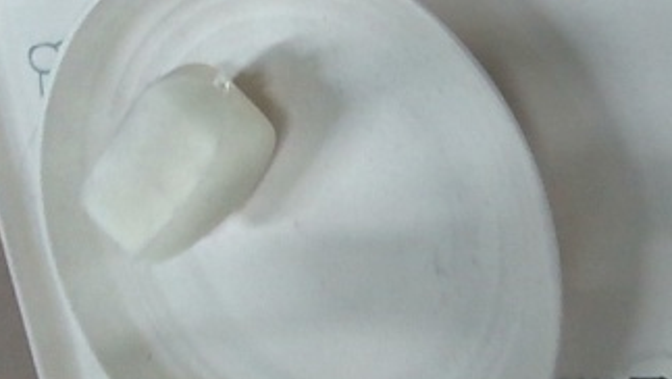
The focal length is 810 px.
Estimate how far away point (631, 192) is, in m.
0.228
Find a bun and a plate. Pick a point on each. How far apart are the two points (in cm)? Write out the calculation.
Bun: pixel (179, 163), depth ≈ 24.5 cm
Plate: pixel (398, 305), depth ≈ 26.8 cm
Difference in the image plane ≈ 8.1 cm
Depth difference = 26.8 - 24.5 = 2.3 cm
Straight-line distance = √(difference in the image plane² + depth difference²) = √(8.1² + 2.3²) = 8.4 cm
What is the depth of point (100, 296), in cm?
32.1
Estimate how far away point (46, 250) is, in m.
0.343
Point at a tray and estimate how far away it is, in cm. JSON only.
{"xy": [670, 55], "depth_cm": 21.5}
